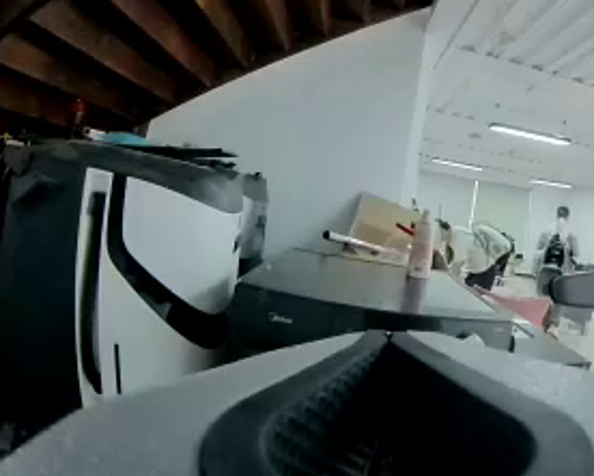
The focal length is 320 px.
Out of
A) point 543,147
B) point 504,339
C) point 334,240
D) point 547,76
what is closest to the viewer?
point 504,339

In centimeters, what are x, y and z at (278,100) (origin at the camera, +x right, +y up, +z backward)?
(-14.8, 88.9, -204.1)

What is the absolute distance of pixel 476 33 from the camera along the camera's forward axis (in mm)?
2146

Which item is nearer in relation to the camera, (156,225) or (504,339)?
(504,339)

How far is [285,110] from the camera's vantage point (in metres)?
2.051

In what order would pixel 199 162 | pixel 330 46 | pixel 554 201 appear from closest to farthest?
pixel 199 162
pixel 330 46
pixel 554 201

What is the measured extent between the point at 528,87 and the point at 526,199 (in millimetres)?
2592

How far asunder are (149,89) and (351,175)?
1.353 metres

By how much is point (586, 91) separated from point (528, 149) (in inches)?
71.61

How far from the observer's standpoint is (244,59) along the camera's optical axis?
1.902 meters

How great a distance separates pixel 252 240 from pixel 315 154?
2.396ft

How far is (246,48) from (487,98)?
306.6 centimetres

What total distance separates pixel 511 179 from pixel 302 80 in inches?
171.85

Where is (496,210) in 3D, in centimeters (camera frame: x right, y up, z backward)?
(326.0, 38.0, -471.0)

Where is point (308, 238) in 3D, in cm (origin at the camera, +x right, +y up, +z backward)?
(7.5, -0.2, -217.4)

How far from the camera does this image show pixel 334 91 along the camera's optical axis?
2.003 m

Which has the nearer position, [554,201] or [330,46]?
[330,46]

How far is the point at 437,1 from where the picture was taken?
1.579 meters

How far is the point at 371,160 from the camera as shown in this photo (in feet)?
6.788

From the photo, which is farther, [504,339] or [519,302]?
[519,302]

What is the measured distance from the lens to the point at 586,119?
2899mm

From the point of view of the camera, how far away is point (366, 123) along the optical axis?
2.028m

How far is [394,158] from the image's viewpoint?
6.753 feet
